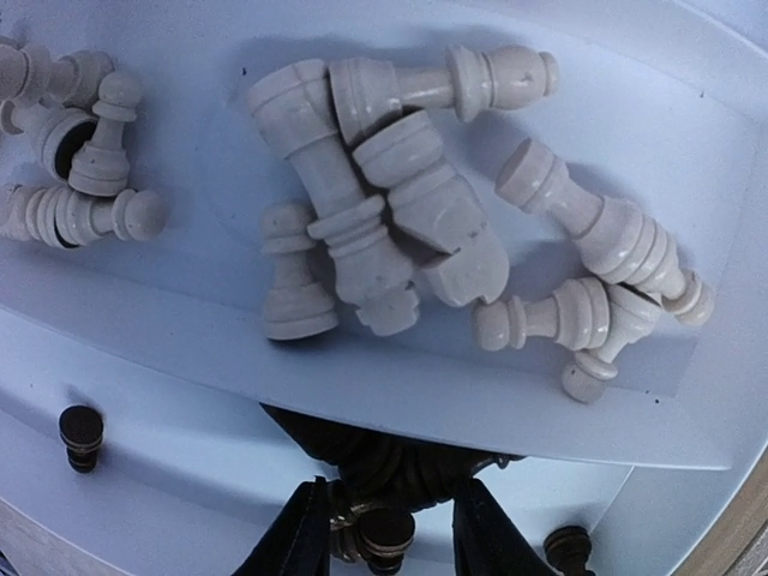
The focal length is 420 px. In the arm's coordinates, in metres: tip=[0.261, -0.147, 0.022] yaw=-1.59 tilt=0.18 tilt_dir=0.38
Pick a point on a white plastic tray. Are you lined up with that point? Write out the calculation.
White plastic tray: pixel (657, 114)
Where the gripper would land: (390, 498)
Error right in the picture ≈ 0.061 m
Error up in the picture ≈ 0.090 m
Picture right, in the arm's axes = (cos(yaw), sin(yaw)) = (cos(-1.59), sin(-1.59)) = (-0.019, -1.000)
Picture up, in the arm's axes = (-sin(yaw), cos(yaw)) = (1.000, -0.019)
Move = error right * picture right + error up * picture up = 0.061 * (-0.019, -1.000) + 0.090 * (1.000, -0.019) = (0.089, -0.063) m
New position = tip + move = (0.261, -0.147) + (0.089, -0.063) = (0.350, -0.210) m
Distance to move = sqrt(0.089^2 + (-0.063)^2) = 0.109 m
Lined up (within 0.02 m)? 0.109 >= 0.02, so no
